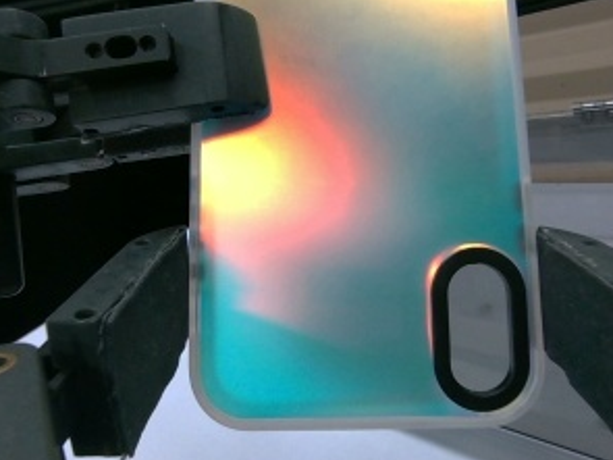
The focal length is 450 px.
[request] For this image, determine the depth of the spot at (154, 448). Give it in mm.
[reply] 271 mm.
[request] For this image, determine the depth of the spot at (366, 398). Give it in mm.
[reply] 93 mm.
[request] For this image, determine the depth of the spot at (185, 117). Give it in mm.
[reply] 92 mm.
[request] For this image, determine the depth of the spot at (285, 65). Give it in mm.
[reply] 118 mm.
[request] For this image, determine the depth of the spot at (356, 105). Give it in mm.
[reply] 99 mm.
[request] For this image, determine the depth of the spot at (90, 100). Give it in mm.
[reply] 89 mm.
